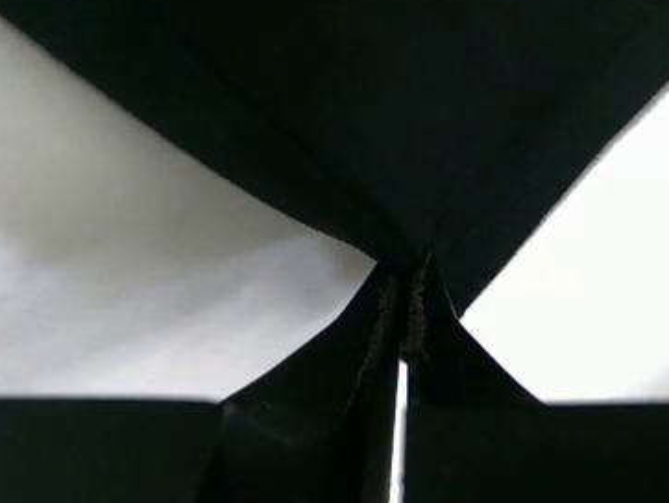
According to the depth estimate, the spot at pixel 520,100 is 0.16 m from the camera.
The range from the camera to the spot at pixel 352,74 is 0.14 m.
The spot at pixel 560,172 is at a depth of 0.17 m.
